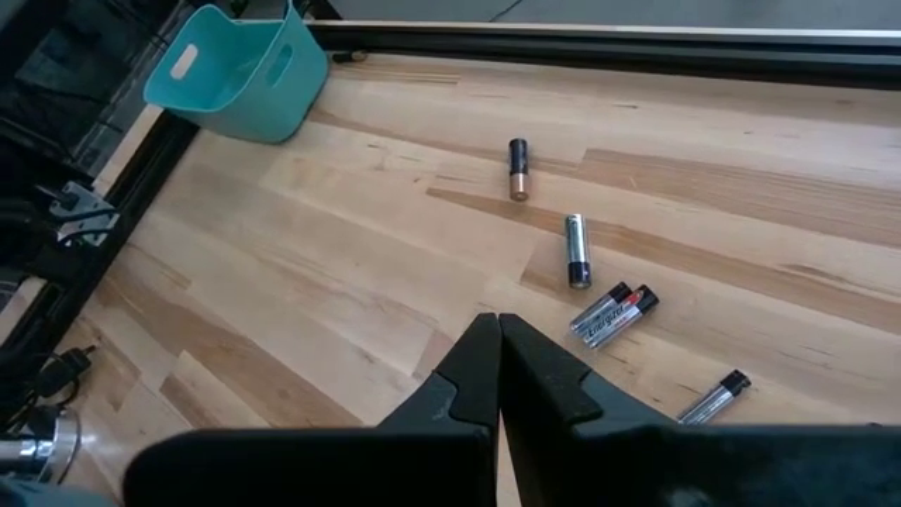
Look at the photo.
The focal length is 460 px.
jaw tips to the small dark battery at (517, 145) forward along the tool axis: 262 mm
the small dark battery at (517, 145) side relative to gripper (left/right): Right
